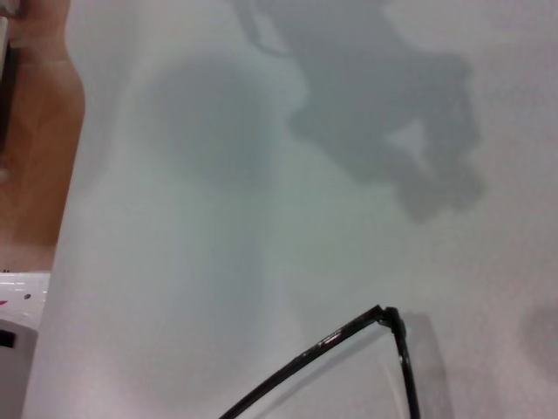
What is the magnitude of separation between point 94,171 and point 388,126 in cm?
13.9

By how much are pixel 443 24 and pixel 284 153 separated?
0.324 feet

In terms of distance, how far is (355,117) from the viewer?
0.24 m

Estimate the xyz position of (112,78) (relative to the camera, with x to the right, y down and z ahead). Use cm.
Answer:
(-8.7, -6.7, 26.8)

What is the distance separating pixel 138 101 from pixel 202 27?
0.05 metres

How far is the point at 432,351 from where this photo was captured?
0.21 m

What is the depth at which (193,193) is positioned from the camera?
24.0 cm

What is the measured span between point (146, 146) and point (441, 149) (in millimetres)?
135

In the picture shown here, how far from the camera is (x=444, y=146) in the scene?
9.21 inches

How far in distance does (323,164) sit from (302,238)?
36 mm

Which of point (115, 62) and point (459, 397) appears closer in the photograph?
point (459, 397)

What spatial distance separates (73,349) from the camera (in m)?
0.23

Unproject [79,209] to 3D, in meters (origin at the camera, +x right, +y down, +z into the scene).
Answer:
(-0.095, -0.001, 0.247)

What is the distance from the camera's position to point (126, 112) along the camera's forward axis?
26.0 cm

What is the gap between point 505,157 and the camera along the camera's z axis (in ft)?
0.75

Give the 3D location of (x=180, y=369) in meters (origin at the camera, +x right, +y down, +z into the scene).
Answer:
(-0.043, 0.065, 0.217)

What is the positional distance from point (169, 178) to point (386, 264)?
0.11 meters

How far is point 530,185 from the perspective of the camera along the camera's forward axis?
223 mm

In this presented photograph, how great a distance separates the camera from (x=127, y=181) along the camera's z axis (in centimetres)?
24.8
